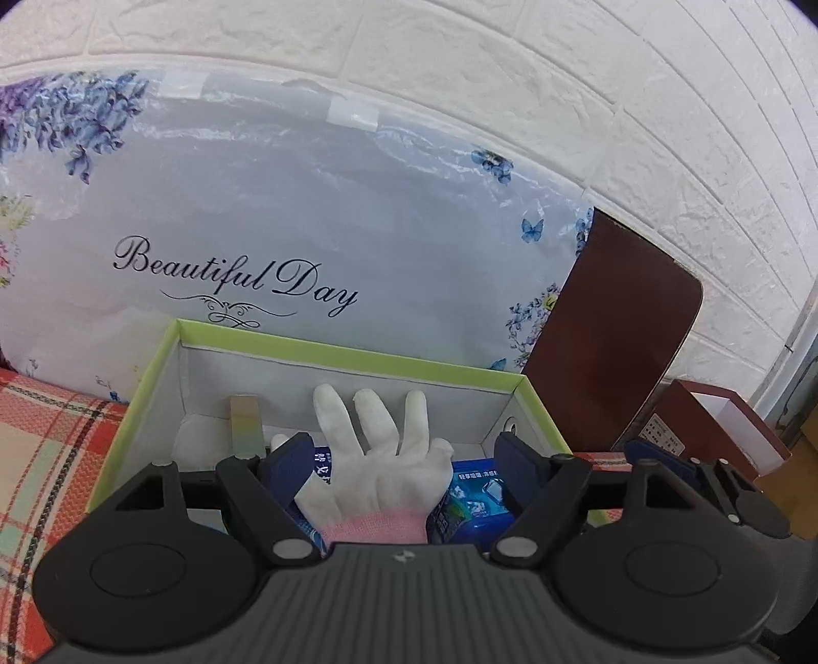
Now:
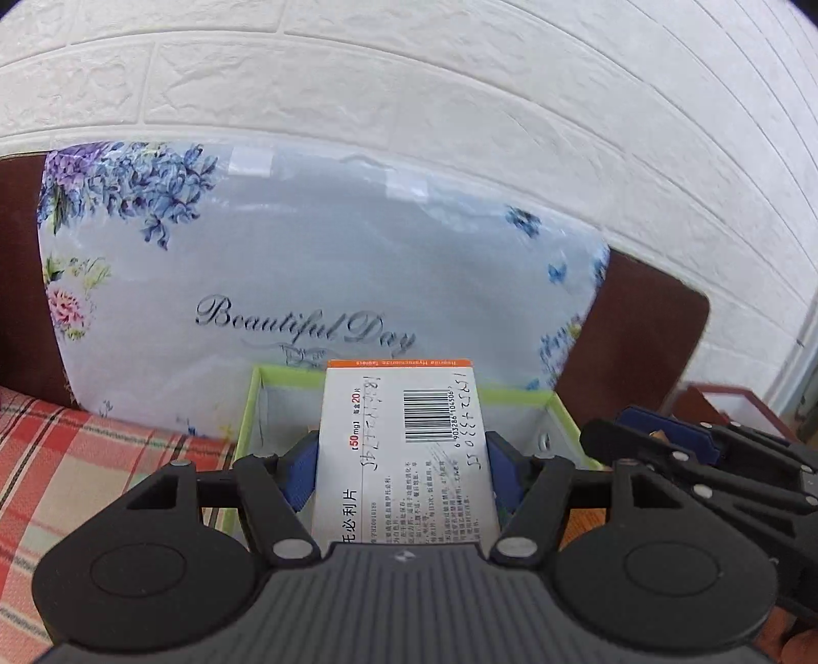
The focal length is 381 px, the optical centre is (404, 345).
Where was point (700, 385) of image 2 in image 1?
[685, 381]
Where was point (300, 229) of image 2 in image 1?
[228, 157]
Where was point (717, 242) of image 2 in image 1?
[711, 223]
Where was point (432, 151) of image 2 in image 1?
[389, 80]
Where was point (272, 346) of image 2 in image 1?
[193, 297]
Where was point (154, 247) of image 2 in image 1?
[77, 181]
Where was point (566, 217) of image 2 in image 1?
[545, 168]
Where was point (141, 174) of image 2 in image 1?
[73, 102]
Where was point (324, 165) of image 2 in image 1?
[262, 87]
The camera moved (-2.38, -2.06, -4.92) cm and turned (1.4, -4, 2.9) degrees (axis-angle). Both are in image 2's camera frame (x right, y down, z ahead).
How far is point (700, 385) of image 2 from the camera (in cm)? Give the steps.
Match in image 1: (685, 381)
Lens distortion: too large to triangulate
Depth by eye ≈ 44.2 cm
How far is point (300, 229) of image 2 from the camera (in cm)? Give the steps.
Match in image 1: (228, 157)
Lens distortion: too large to triangulate
Depth by eye ≈ 24.2 cm
